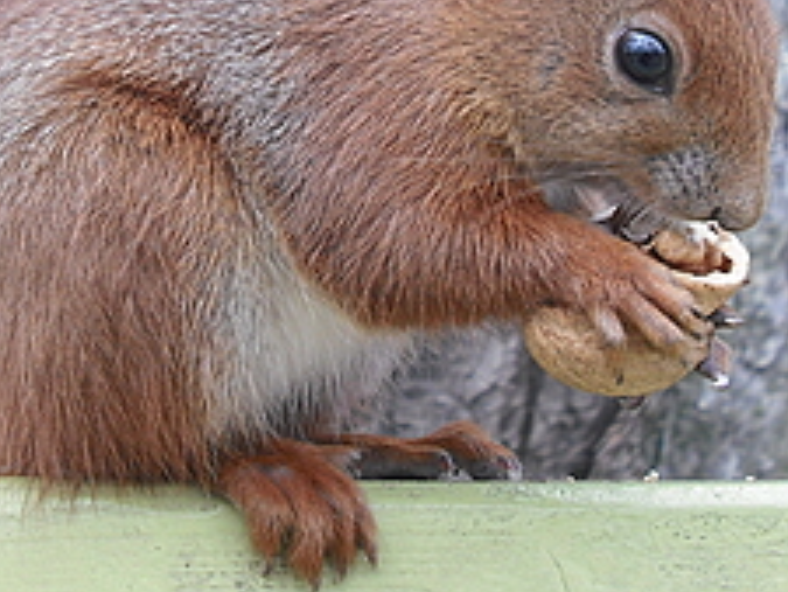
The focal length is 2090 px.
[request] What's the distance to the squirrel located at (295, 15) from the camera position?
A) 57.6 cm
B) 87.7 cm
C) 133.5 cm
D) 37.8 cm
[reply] D
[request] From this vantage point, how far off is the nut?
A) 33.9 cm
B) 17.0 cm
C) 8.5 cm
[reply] A
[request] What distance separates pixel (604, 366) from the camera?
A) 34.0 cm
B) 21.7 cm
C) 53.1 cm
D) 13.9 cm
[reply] A
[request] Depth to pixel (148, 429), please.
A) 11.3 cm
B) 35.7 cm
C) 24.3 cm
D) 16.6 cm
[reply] B
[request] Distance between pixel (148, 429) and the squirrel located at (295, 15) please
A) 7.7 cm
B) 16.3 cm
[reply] A
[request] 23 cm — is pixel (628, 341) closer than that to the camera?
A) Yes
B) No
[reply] B
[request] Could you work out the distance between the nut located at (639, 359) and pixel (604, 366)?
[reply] 0.6 cm
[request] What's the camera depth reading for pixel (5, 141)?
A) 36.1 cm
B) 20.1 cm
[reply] A
